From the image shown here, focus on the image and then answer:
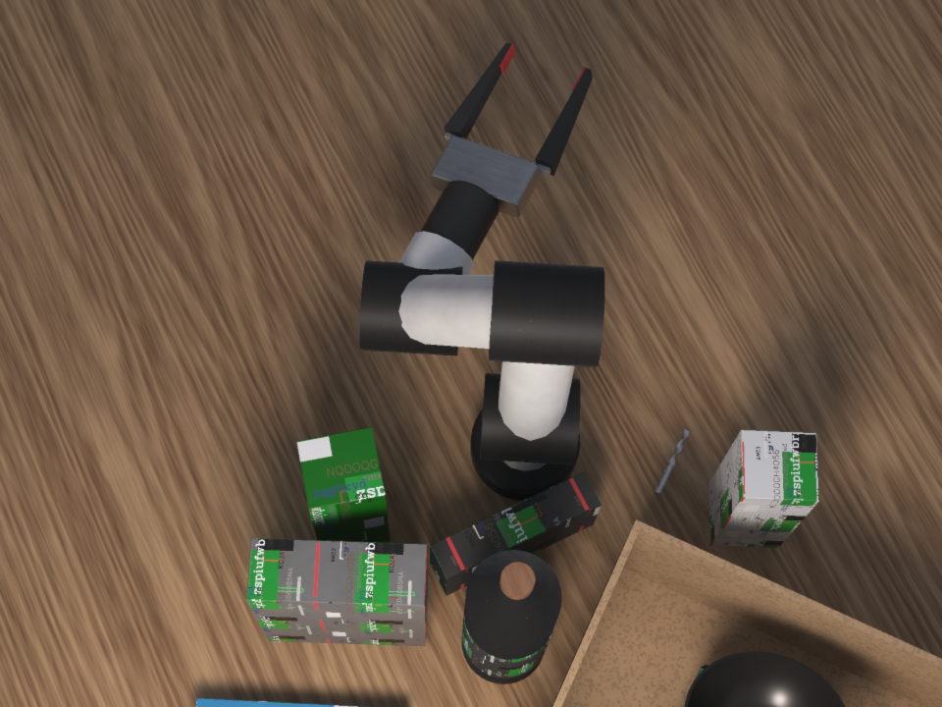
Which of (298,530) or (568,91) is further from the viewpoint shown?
(568,91)

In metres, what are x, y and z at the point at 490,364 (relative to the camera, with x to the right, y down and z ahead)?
(0.021, 0.013, 1.813)

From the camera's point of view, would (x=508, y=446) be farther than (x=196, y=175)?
No

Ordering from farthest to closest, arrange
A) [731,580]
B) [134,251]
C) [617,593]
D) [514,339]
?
[134,251], [617,593], [731,580], [514,339]

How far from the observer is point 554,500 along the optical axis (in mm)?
1672

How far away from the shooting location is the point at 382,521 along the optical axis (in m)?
1.623

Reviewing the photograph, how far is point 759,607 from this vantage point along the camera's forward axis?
163.5 cm

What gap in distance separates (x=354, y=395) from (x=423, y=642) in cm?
28.8

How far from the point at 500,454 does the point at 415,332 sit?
6.52 inches

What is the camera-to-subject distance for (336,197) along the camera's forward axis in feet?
6.164

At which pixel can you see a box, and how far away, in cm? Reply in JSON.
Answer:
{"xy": [344, 487], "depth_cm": 153.2}

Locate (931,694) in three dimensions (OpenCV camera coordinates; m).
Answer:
(0.463, 0.342, 1.640)

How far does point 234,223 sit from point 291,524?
0.361 m

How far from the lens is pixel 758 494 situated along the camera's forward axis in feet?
5.132

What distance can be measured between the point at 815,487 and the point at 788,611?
0.130 metres

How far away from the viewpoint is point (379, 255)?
185.5cm

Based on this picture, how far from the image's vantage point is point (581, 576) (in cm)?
173.4

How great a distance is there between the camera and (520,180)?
65.27 inches
